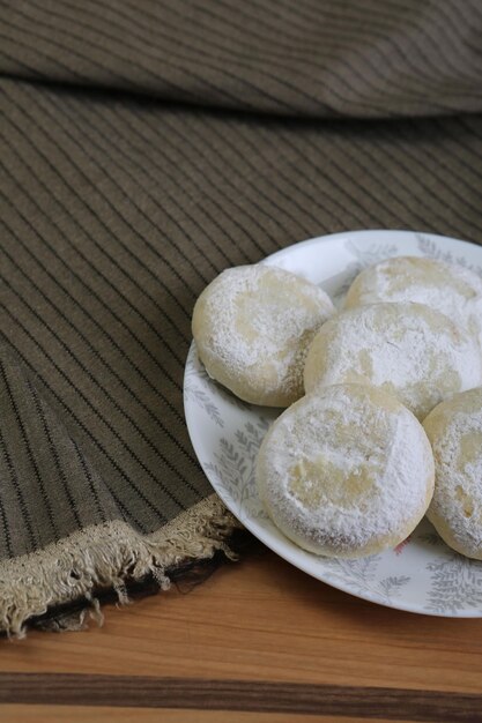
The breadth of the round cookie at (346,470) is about 7.3 cm.
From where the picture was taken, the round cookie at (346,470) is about 54.1 cm away.
